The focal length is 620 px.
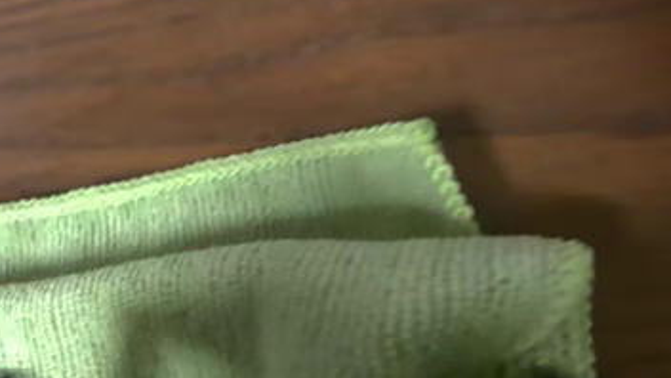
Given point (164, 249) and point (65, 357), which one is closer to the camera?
point (65, 357)

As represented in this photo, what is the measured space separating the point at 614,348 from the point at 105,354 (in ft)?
0.300

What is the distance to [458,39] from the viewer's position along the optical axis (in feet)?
0.451

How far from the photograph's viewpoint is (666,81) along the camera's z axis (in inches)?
4.92

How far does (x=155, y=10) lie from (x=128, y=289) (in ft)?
0.267

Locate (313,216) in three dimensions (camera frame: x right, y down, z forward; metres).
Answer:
(-0.005, 0.006, 0.131)

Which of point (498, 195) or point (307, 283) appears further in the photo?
point (498, 195)

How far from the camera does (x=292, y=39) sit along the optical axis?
147 millimetres

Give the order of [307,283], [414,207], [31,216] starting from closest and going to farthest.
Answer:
1. [307,283]
2. [414,207]
3. [31,216]

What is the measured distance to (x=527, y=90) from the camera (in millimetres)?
131

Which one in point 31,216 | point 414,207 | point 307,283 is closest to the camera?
point 307,283

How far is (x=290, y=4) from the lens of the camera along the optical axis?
0.150 meters

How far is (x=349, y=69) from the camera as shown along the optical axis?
14.1cm

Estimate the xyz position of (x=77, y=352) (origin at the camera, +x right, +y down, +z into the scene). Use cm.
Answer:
(-4.9, 3.1, 11.3)

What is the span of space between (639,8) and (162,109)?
10.6 cm

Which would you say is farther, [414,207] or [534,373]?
[414,207]

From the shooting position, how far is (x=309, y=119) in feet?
0.459

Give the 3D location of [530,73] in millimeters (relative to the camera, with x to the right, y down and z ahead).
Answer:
(40, -24, 132)

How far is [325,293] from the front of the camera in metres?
0.098

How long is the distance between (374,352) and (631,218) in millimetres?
58

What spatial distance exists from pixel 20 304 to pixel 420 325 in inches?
3.16

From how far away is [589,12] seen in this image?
0.132 metres
